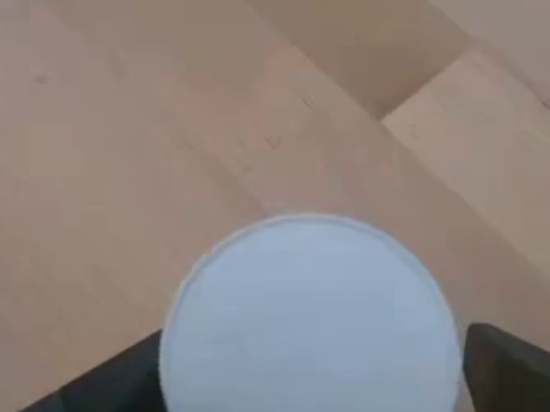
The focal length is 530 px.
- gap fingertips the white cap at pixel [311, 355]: 3.0 centimeters.
